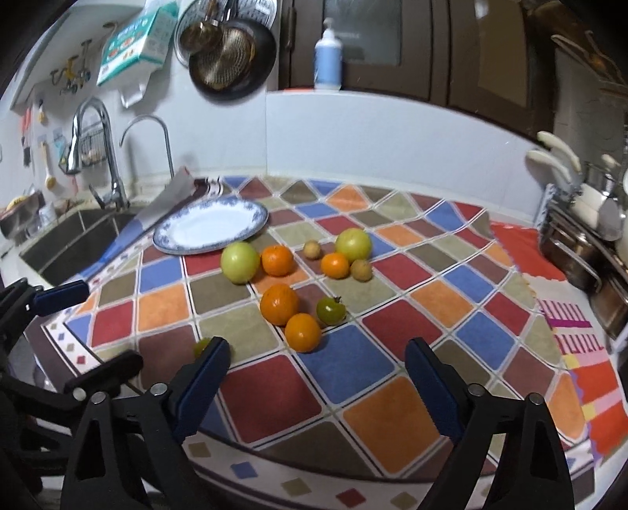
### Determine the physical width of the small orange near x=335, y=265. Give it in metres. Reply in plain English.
The estimated width of the small orange near x=335, y=265 is 0.037 metres.

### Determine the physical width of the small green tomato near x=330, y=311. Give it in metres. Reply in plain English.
The estimated width of the small green tomato near x=330, y=311 is 0.031 metres.

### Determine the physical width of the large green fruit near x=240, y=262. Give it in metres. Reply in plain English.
The estimated width of the large green fruit near x=240, y=262 is 0.049 metres.

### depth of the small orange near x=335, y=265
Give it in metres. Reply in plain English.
The camera is separated from the small orange near x=335, y=265 by 0.292 metres.

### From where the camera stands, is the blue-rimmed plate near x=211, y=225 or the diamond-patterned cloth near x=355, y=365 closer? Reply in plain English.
Between the blue-rimmed plate near x=211, y=225 and the diamond-patterned cloth near x=355, y=365, the lens is nearest to the diamond-patterned cloth.

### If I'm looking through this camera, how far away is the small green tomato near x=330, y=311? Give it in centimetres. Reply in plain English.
Along the camera's viewing axis, the small green tomato near x=330, y=311 is 23.3 centimetres out.

